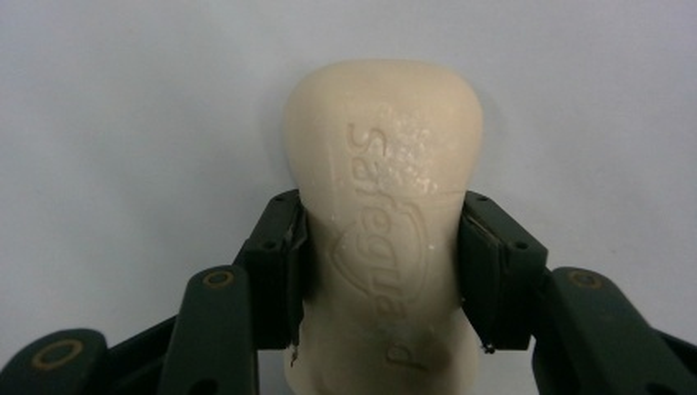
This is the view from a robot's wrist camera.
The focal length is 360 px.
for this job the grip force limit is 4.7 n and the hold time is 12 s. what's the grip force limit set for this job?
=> the grip force limit is 4.7 n.
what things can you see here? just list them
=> a bar of soap, dark gripper fingers, a pale plain surface
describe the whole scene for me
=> a dark two-fingered gripper is holding a cream-coloured bar of soap around its narrow middle. the soap has safeguard lettering pressed into it, running along its length. behind it is a plain pale grey-white surface with nothing else on it.
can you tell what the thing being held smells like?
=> no, i can't tell how it smells from a photo.
Give me the depth of the soap @ x=387, y=214.
=> 7.0 cm or so.
